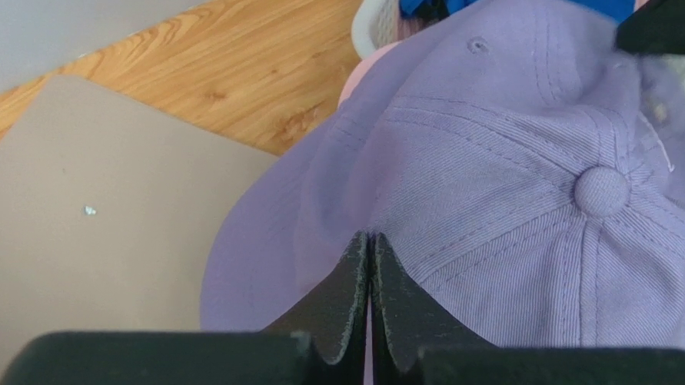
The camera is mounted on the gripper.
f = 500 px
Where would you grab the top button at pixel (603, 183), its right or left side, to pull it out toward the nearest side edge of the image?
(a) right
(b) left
(a) right

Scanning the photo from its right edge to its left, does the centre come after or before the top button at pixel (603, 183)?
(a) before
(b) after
(b) after

